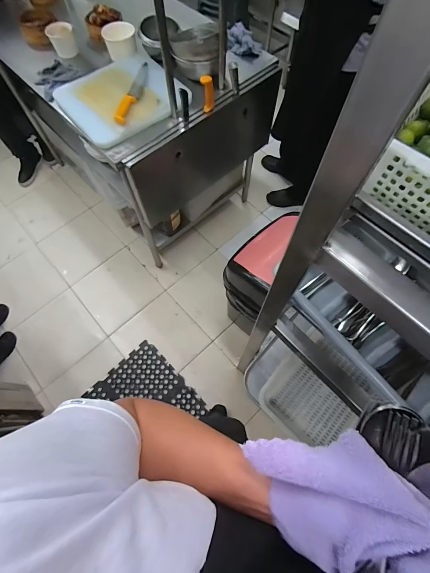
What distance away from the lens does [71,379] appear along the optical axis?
4.754ft

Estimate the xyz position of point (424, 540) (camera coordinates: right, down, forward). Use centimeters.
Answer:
(15.6, 18.8, 21.1)

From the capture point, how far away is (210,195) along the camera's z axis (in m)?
1.617

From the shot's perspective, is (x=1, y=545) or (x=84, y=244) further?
(x=84, y=244)

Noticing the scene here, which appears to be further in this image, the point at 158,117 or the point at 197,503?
the point at 158,117

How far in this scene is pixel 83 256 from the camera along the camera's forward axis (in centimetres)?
175.3

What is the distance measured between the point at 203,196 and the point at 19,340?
1.266 meters

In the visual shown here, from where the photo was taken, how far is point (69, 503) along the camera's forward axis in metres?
0.168

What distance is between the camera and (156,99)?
0.992 metres

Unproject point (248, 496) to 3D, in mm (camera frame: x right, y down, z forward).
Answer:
(34, 216, 294)

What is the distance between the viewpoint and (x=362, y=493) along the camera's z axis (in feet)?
0.749

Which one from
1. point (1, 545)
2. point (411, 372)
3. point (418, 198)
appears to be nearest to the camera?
point (1, 545)

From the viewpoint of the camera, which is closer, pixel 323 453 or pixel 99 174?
pixel 323 453

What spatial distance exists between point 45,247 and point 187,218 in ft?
3.125

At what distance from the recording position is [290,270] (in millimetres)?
425

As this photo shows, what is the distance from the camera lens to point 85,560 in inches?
5.98

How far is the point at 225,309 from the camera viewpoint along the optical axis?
5.228 feet

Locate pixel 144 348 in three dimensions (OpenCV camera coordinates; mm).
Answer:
(-374, 327, 1513)

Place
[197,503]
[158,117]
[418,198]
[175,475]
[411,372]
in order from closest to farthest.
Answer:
1. [197,503]
2. [418,198]
3. [175,475]
4. [411,372]
5. [158,117]

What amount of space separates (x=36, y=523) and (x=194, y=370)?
136.2 cm

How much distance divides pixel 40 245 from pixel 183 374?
1.240 m

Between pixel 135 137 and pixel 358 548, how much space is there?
1.104 metres

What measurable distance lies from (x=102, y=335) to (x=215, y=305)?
667 mm
